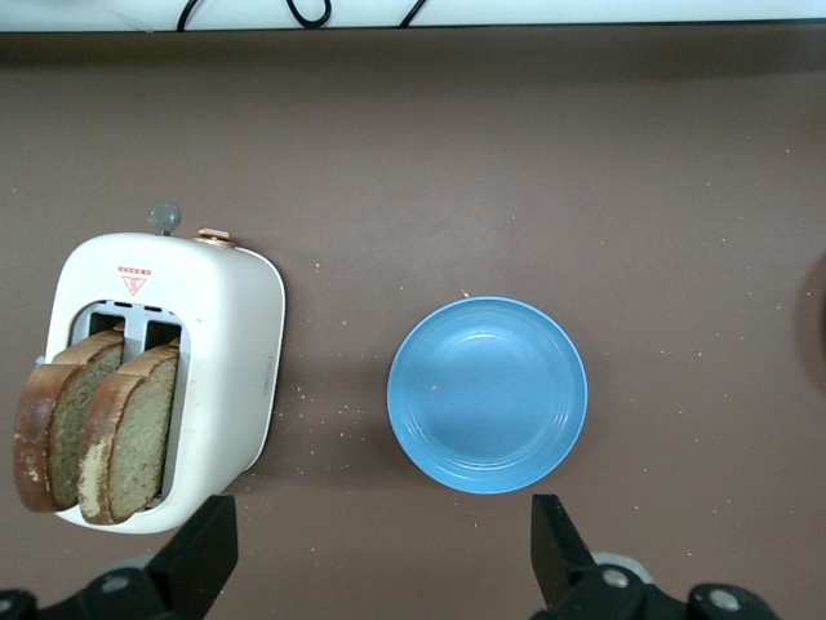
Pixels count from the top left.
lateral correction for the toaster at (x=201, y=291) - 0.144 m left.
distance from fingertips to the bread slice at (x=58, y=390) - 0.242 m.
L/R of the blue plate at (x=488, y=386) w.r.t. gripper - Right.
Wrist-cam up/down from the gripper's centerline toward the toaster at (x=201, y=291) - Up.
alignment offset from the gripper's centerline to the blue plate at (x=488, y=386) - 0.083 m right, 0.041 m down.
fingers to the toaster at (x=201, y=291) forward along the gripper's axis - 0.198 m.
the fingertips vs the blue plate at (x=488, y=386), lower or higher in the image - Lower.
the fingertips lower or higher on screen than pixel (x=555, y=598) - Higher.
